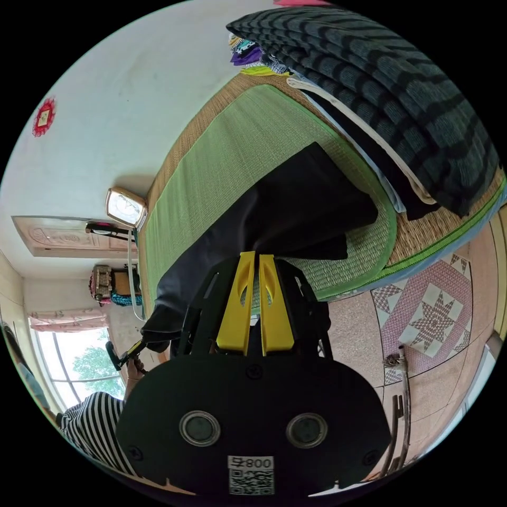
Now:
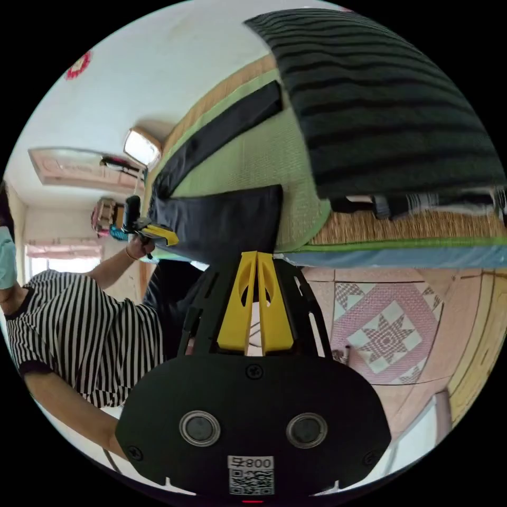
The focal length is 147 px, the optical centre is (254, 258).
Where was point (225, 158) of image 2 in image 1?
[231, 192]
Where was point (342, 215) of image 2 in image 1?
[406, 222]
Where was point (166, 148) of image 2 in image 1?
[151, 202]
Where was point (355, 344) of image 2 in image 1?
[407, 341]
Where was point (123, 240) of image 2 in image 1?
[126, 304]
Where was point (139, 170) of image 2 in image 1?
[128, 232]
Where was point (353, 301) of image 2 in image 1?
[394, 301]
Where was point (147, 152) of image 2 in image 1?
[132, 211]
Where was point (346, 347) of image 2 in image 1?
[400, 347]
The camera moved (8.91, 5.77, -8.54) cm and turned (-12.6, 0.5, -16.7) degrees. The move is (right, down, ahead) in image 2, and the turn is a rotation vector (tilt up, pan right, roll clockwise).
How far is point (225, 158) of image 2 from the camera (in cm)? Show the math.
Same point in image 1: (231, 192)
Lens distortion: too large to triangulate
Depth by eye: about 40.0 cm
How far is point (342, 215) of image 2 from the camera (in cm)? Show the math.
Same point in image 1: (406, 222)
Lens distortion: too large to triangulate
Depth by eye: about 23.1 cm
